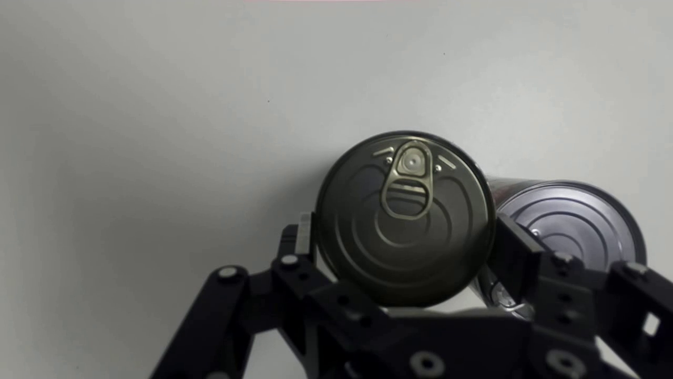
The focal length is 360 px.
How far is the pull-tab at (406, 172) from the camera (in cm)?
14.5
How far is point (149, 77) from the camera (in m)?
0.27
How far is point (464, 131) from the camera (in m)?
0.26
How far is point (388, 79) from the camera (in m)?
0.26
